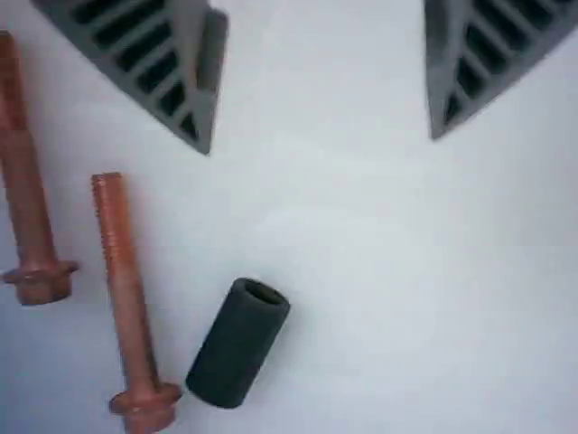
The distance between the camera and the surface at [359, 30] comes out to 261 mm.
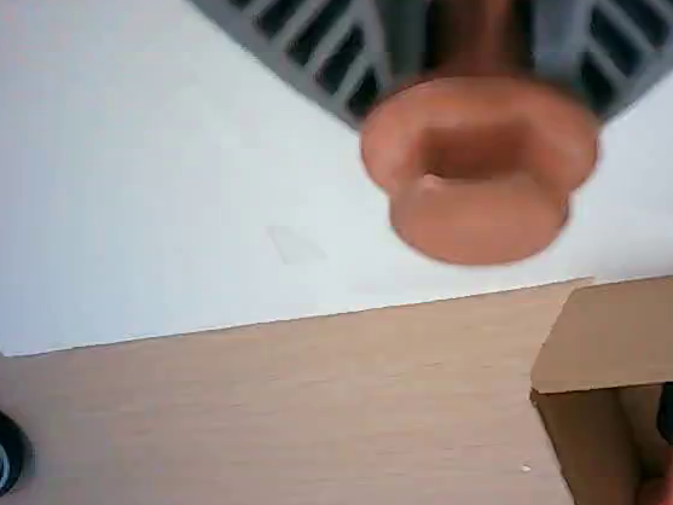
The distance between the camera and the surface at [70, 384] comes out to 215 mm.
